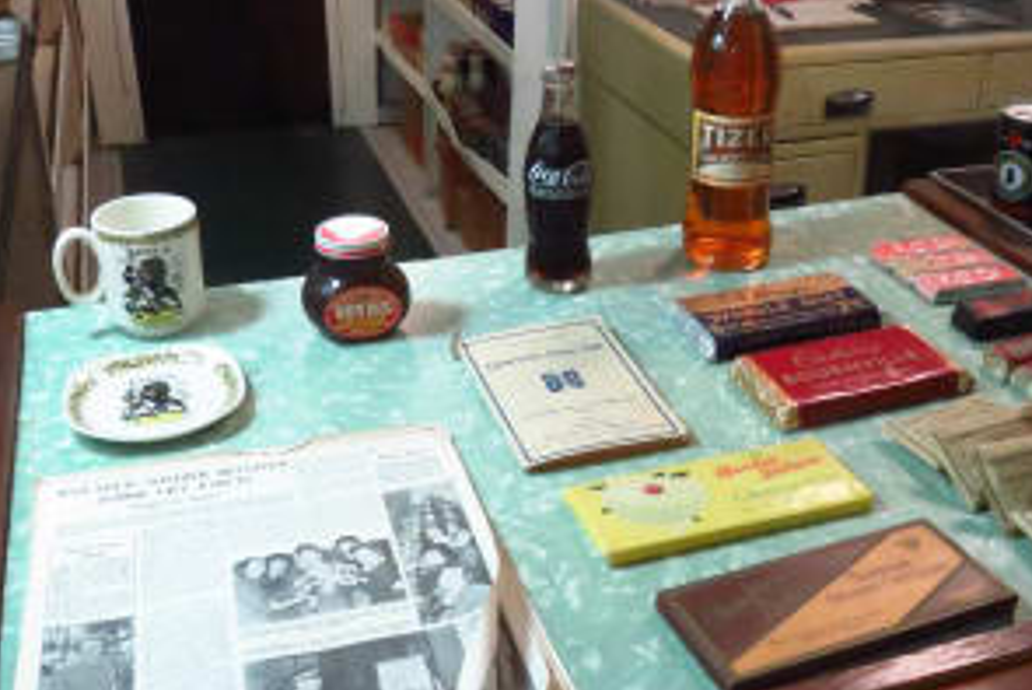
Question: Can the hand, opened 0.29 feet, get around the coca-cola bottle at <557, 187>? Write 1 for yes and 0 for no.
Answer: 1

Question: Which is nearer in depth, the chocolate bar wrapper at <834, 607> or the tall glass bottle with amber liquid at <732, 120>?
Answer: the chocolate bar wrapper

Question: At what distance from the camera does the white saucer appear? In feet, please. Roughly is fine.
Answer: 4 feet

